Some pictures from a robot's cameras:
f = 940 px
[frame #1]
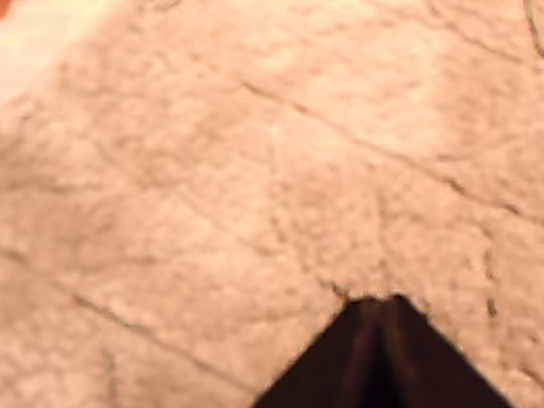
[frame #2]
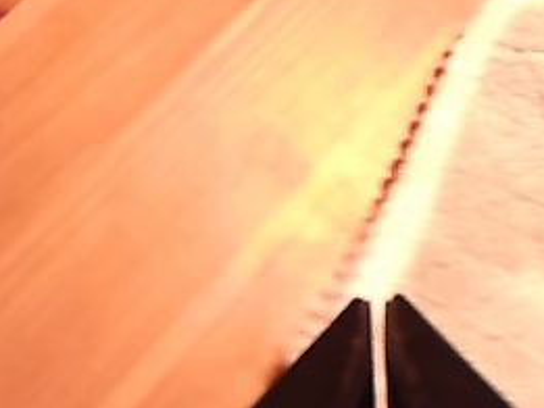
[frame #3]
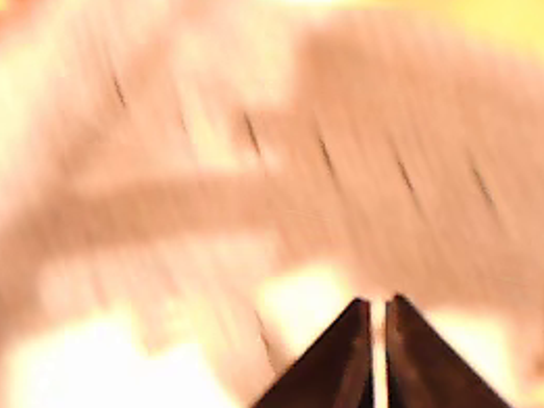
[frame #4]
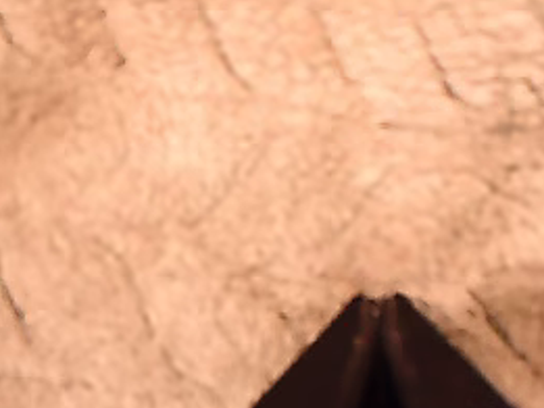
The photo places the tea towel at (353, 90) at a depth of 13.7 centimetres.
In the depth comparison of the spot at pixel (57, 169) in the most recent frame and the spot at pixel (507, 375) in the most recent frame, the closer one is the spot at pixel (507, 375) in the most recent frame.
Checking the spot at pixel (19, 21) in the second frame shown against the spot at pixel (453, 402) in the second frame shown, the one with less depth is the spot at pixel (453, 402) in the second frame shown.
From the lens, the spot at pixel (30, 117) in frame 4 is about 15.0 centimetres away.
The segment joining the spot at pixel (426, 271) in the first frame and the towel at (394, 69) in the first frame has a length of 3.3 centimetres.
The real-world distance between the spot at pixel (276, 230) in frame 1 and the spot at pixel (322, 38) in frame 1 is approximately 3.3 centimetres.
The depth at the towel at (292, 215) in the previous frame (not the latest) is 24.7 centimetres.
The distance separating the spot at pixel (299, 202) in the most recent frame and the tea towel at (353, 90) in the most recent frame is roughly 1.8 centimetres.
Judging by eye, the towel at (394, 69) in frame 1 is 15.0 centimetres from the camera.
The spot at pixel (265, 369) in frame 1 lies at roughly 13.9 centimetres from the camera.
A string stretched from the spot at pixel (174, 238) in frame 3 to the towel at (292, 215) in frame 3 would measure 3.1 centimetres.
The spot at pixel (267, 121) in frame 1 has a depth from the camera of 14.9 centimetres.
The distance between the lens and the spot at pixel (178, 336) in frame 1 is 14.0 centimetres.
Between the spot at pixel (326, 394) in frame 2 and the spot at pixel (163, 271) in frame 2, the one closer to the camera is the spot at pixel (326, 394) in frame 2.
